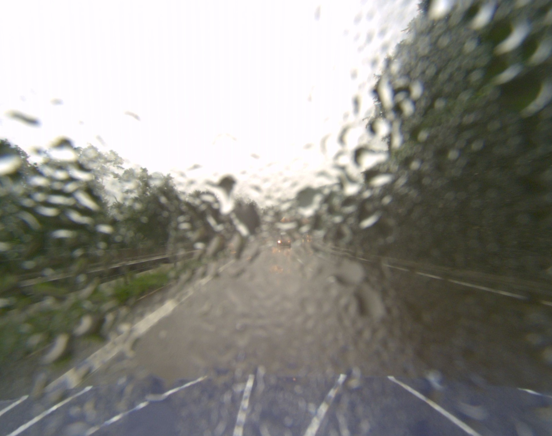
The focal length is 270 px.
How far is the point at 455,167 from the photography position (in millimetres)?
13237

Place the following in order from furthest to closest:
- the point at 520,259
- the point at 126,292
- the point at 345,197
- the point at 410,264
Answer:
the point at 345,197 → the point at 410,264 → the point at 520,259 → the point at 126,292

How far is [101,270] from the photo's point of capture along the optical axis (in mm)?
14689

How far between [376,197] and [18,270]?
2332 cm

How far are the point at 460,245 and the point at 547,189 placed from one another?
3.37 meters

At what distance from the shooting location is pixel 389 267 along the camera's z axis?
1357 cm

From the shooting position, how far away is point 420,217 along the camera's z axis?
14.9 metres

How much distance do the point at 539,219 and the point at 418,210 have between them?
6.82 m

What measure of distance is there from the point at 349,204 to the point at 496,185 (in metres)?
22.8

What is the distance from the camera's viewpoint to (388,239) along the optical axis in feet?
58.6

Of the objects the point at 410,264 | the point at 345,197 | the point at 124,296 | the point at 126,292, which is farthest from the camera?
the point at 345,197

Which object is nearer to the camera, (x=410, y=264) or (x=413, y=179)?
(x=410, y=264)

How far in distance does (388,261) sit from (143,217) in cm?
2677

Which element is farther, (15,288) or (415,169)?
(415,169)

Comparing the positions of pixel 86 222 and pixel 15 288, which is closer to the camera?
pixel 15 288

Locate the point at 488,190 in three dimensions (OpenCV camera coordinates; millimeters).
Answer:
(7677, -937, 10808)

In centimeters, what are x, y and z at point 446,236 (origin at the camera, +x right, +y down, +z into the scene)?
(715, 86, 1226)

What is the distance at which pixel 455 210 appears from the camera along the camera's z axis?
12.3m

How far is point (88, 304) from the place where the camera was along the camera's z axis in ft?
18.1

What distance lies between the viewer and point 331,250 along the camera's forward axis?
27.6 metres

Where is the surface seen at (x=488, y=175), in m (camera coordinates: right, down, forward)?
(7.83, -1.53, 11.10)

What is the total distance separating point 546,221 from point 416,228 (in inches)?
265

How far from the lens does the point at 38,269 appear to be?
1209 cm
